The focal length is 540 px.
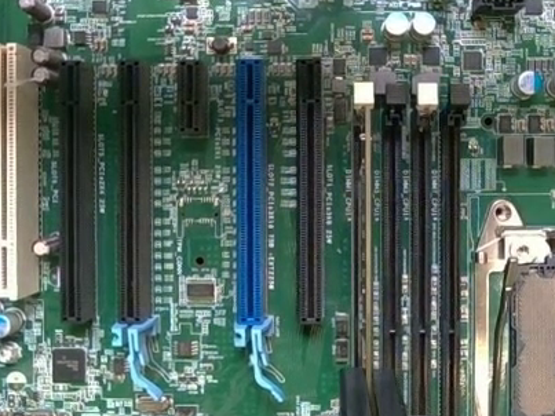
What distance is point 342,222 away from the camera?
0.635ft

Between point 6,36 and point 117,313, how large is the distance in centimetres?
10.8

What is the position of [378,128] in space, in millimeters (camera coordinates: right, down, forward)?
(36, -28, 188)

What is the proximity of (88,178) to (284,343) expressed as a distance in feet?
0.30

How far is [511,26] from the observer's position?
0.605ft

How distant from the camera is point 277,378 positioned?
198 millimetres

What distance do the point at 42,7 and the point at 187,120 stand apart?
0.07 meters

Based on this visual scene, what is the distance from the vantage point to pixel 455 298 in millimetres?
189

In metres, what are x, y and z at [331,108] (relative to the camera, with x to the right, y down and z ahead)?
(0.019, -0.036, 0.192)

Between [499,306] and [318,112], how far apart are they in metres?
0.09

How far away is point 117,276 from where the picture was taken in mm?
201

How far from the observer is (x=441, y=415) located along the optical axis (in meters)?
0.19

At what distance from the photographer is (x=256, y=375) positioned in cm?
18.5

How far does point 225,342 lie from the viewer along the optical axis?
7.87 inches

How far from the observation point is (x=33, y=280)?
19.9cm

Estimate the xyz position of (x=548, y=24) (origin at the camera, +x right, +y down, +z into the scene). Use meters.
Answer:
(0.097, -0.066, 0.183)
